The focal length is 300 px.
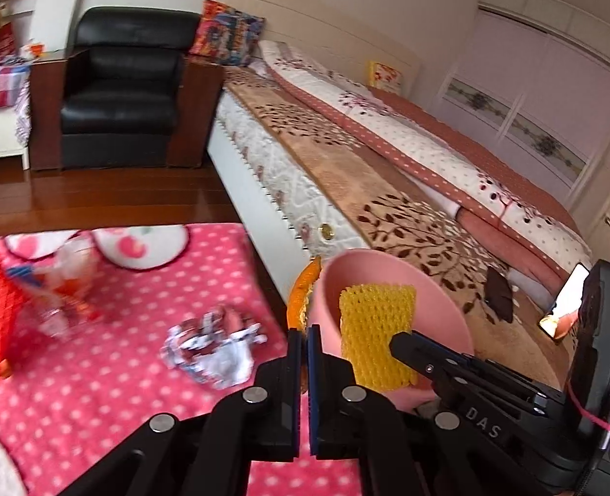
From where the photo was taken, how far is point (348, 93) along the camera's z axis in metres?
1.00

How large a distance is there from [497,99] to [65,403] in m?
3.23

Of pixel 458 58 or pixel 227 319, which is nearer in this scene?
pixel 227 319

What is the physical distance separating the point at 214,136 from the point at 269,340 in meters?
1.30

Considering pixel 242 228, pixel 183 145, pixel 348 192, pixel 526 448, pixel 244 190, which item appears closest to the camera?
pixel 526 448

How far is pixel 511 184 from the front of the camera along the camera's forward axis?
1.17 m

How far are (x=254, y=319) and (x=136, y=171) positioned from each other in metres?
1.31

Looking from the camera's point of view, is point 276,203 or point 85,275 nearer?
point 85,275

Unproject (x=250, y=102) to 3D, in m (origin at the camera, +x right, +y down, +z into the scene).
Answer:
(-0.200, -0.537, 1.002)

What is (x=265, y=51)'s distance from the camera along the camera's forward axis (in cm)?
140.2

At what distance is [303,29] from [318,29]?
121 millimetres

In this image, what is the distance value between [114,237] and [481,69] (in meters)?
3.29

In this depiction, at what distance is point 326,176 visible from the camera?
0.68 m

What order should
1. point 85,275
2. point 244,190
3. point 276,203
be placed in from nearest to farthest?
point 85,275, point 276,203, point 244,190

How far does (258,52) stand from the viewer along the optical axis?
1550mm

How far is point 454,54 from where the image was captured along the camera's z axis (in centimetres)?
234.6

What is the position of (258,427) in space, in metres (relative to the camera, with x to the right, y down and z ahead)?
(-0.012, 0.047, 0.069)

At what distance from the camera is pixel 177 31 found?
49.29 inches

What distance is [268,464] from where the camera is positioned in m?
0.19

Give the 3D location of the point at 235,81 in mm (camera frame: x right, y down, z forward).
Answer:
(-319, -777, 1214)

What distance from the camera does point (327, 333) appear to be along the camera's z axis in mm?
280

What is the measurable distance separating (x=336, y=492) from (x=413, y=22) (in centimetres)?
293.0

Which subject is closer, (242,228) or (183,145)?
(242,228)
